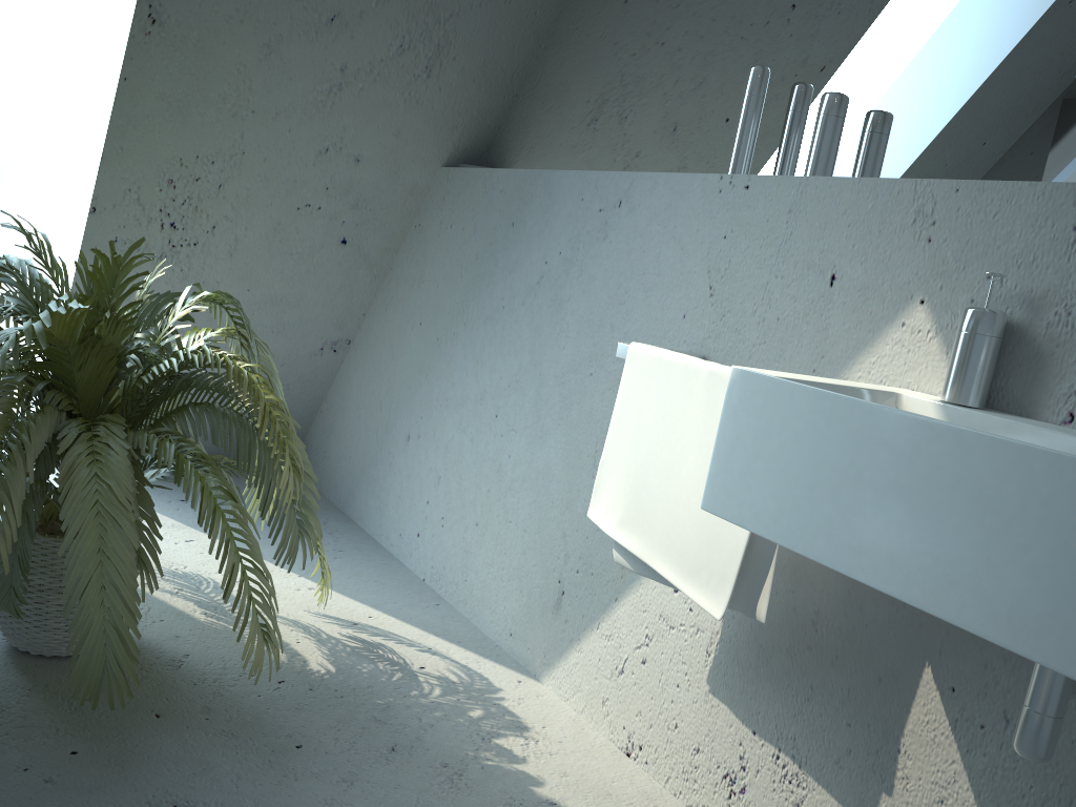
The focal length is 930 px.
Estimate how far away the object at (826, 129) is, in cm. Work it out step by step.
Endpoints: (836, 92), (818, 176)
Real size ≈ 16.0 cm
Apparent size = √((836 − 818)² + (176 − 92)²) = 86 px
Depth = focal length × real size / apparent size = 930 × 16.0 / 86 = 173.0 cm
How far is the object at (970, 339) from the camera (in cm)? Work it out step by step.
Endpoints: (996, 272), (962, 406)
Real size ≈ 19.9 cm
Apparent size = √((996 − 962)² + (406 − 272)²) = 138 px
Depth = focal length × real size / apparent size = 930 × 19.9 / 138 = 134.1 cm
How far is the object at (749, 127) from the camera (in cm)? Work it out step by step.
Endpoints: (761, 65), (738, 174)
Real size ≈ 22.5 cm
Apparent size = √((761 − 738)² + (174 − 65)²) = 111 px
Depth = focal length × real size / apparent size = 930 × 22.5 / 111 = 188.5 cm
